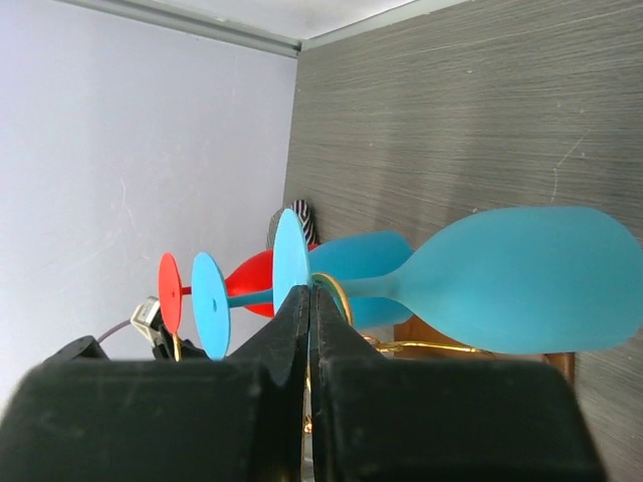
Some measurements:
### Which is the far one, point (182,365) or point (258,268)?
point (258,268)

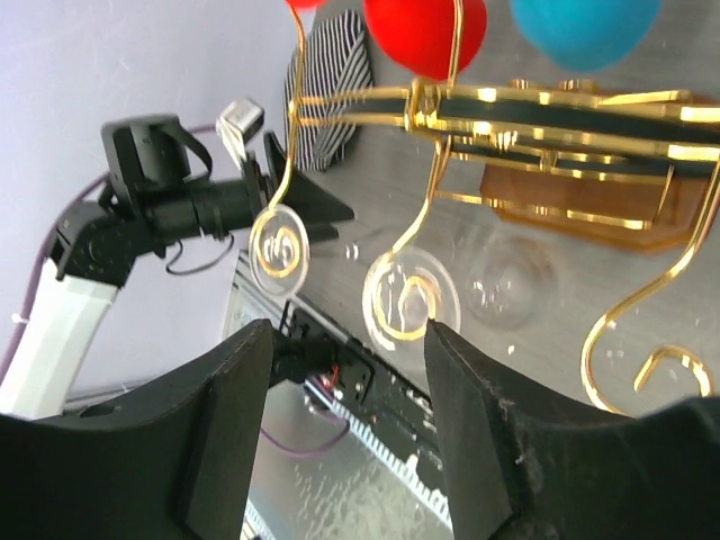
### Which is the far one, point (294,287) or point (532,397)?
point (294,287)

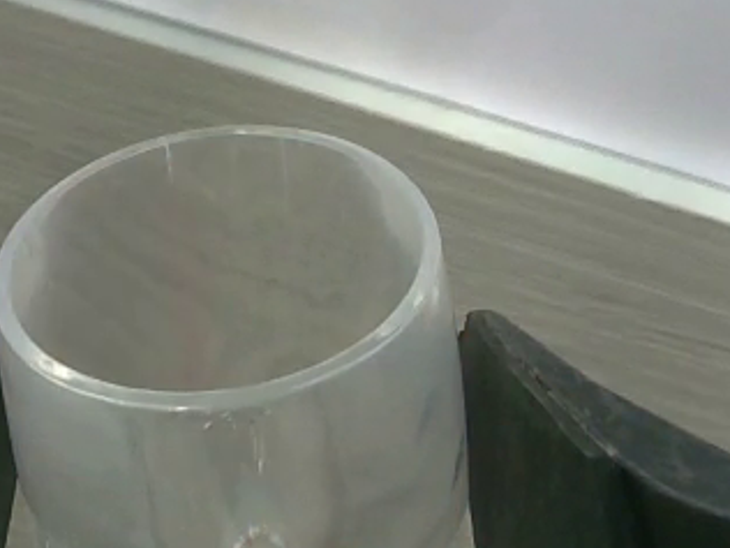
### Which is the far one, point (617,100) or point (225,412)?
point (617,100)

